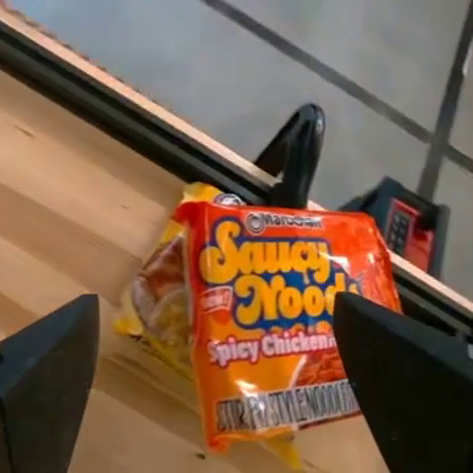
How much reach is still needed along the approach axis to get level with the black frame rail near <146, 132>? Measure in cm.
19.3 centimeters
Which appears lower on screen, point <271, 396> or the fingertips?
point <271, 396>
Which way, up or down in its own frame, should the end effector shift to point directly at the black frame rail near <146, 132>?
up
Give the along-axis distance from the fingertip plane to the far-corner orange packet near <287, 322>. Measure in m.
0.079 meters
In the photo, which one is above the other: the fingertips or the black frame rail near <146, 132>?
the black frame rail near <146, 132>
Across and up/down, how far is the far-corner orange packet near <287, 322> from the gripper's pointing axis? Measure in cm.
3.9 centimeters to the right, 5.2 centimeters down
